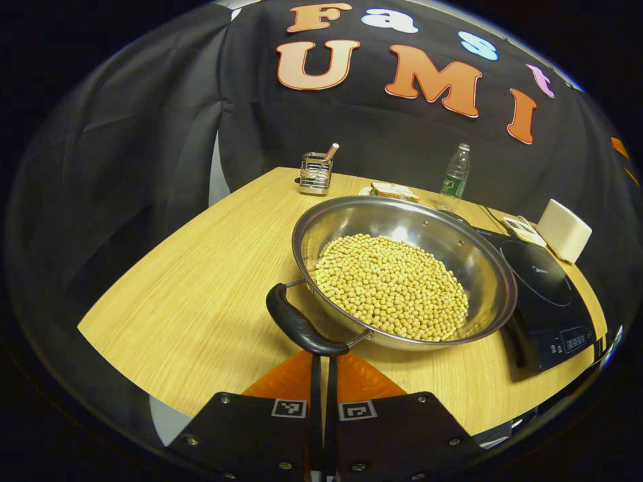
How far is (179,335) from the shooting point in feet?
0.54

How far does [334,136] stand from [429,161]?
1.235 feet

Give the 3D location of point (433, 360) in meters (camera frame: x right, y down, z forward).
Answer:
(0.118, 0.143, 0.170)

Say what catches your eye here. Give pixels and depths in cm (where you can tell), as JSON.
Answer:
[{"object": "black induction cooktop", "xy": [547, 294]}, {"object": "water bottle", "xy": [455, 177]}, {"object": "steel pot", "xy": [484, 268]}, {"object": "white box-shaped appliance", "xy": [565, 229]}, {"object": "wooden table", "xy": [189, 294], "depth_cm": 21.1}, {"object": "wire utensil holder", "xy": [316, 172]}]

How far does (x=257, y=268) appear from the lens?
0.890 feet

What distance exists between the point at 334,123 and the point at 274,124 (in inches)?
9.79

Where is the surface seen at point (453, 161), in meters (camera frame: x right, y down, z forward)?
(0.350, -0.242, 0.457)

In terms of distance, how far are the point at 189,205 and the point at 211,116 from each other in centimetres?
41.3

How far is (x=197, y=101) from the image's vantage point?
0.53 metres

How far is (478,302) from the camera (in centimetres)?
21.0

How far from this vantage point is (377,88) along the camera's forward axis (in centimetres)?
55.6

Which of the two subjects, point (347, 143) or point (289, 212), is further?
point (347, 143)

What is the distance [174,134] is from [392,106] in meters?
0.77

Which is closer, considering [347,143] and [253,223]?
[253,223]

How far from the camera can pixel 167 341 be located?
0.15 metres

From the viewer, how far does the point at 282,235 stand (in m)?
0.34

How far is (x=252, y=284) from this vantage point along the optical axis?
24.5cm

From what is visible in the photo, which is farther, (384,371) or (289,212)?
(289,212)
